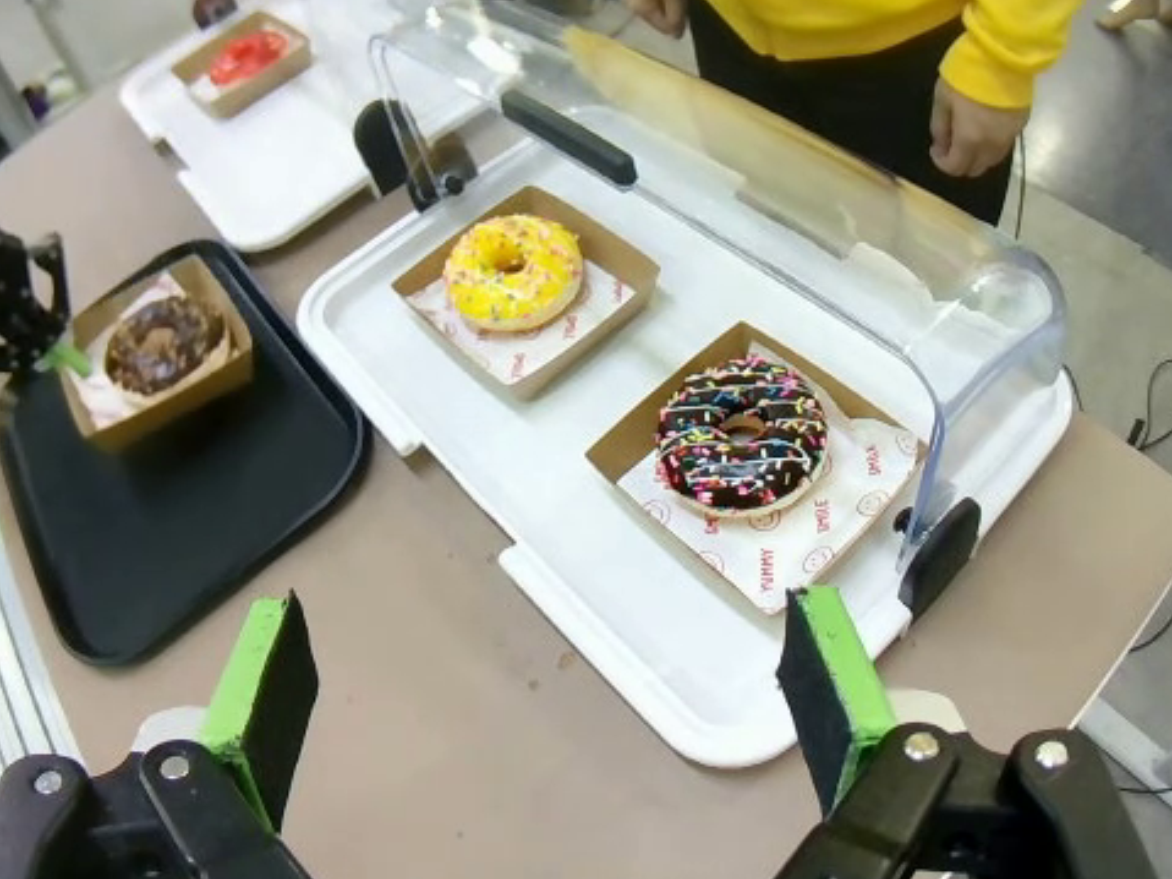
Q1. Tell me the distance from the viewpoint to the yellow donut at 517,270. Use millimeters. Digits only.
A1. 586

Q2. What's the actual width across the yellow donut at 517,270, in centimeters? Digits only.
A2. 9.0

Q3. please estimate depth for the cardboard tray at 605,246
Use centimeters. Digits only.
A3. 59.6

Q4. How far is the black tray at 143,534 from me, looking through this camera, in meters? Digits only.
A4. 0.550

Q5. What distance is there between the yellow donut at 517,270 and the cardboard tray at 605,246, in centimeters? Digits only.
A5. 6.2

